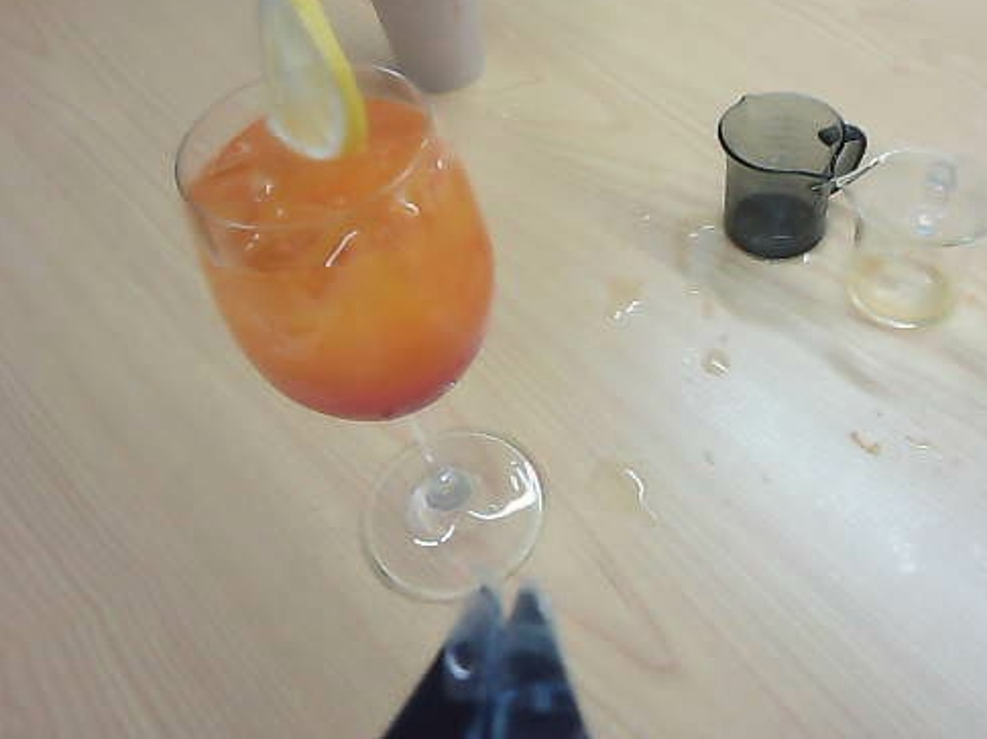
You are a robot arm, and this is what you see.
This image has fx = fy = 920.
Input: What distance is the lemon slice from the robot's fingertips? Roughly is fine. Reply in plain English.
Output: Distance from the claw tips to the lemon slice is estimated at 18 cm.
